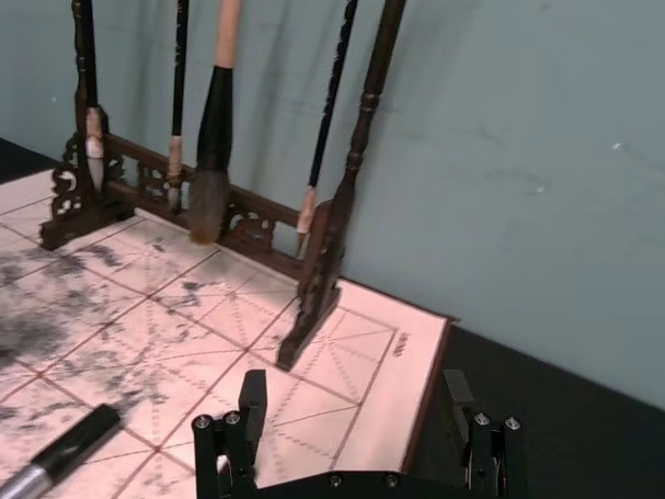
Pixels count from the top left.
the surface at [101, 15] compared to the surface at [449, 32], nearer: The surface at [449, 32].
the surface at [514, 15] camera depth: 32 centimeters.
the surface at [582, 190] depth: 36 centimeters.
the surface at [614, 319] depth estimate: 39 centimeters.
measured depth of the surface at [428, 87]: 37 centimeters.
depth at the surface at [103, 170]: 39 centimeters.
